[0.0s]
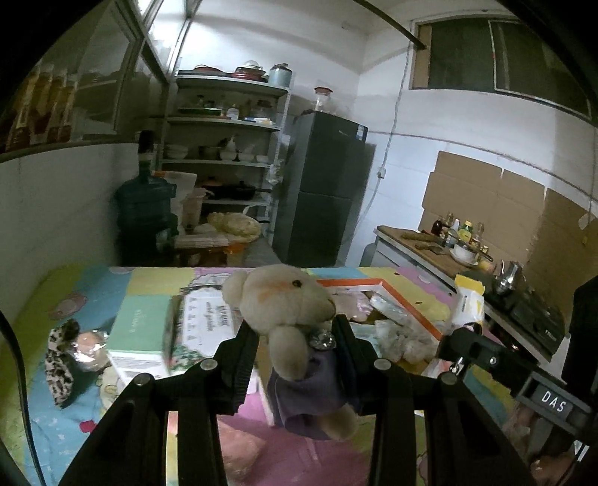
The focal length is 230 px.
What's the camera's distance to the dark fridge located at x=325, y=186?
1.95 metres.

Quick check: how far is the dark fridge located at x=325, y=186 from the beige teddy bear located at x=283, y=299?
1.99 metres.

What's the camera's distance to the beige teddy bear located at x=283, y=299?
0.10 metres.

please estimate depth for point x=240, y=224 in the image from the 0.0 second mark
1.25 metres.

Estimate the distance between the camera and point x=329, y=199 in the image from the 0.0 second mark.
2.04 metres.

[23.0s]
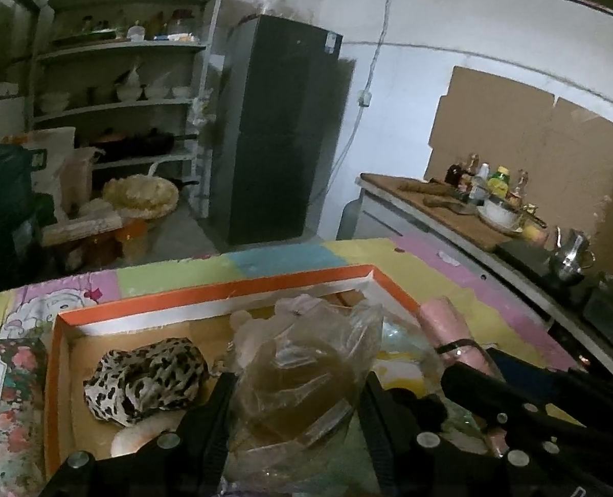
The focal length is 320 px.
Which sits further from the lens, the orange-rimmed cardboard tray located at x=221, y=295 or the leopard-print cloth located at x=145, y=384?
The orange-rimmed cardboard tray.

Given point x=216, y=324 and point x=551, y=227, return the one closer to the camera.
Point x=216, y=324.

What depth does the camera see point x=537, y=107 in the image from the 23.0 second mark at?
0.97 metres.

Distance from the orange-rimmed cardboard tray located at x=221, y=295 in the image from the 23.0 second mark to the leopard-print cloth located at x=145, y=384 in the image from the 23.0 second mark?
0.14 metres.

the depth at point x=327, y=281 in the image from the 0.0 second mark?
0.42 metres.

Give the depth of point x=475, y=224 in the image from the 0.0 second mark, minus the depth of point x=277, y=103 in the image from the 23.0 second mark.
-0.54 metres.

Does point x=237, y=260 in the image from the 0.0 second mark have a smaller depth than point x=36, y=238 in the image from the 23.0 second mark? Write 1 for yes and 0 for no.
0

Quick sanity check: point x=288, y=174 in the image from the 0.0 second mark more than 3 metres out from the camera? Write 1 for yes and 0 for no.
0

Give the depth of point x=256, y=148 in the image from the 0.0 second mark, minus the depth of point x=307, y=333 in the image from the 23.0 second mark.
1.85 metres.

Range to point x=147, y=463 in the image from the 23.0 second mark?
0.06 metres.

